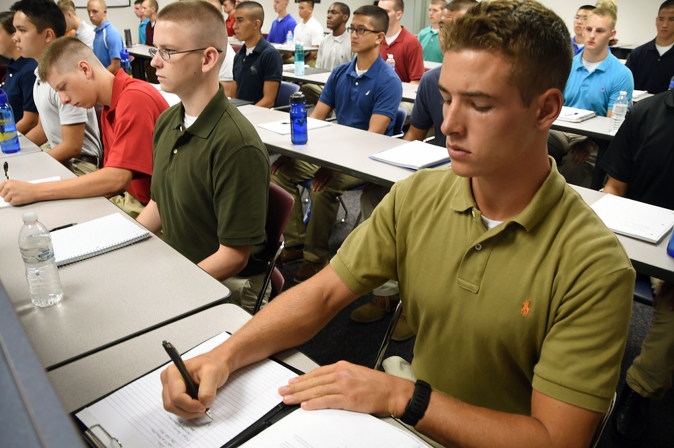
[request] Would you say the point at x=263, y=54 sits under 100 centimetres away from the camera? (yes/no)
[reply] No.
[request] How far is it from the pen in hand @ x=183, y=372 over to the man wearing eyeglasses @ x=352, y=108? No need to be exact. Spell it out.
[reply] One hundred ninety-seven centimetres.
[request] What's the depth to the pen in hand @ x=183, y=372? No need to be exact. Spell it out.
[reply] One hundred nine centimetres.
[request] Estimate the extra distance from the camera to the paper on desk @ x=286, y=125 compared with the clear water bottle @ x=39, y=262. No need to be exact. Spell it out.
[reply] One hundred twenty-seven centimetres.
[request] Is the camera more than 300 centimetres away from the spiral notebook @ x=95, y=238? (yes/no)
[reply] No.
[request] i need the depth for the man wearing eyeglasses @ x=352, y=108
No need to be exact. Spell it out.
[reply] Two hundred ninety centimetres.
[request] the depth at the point at x=260, y=325? No need to be exact. Spell it out.
[reply] One hundred twenty centimetres.
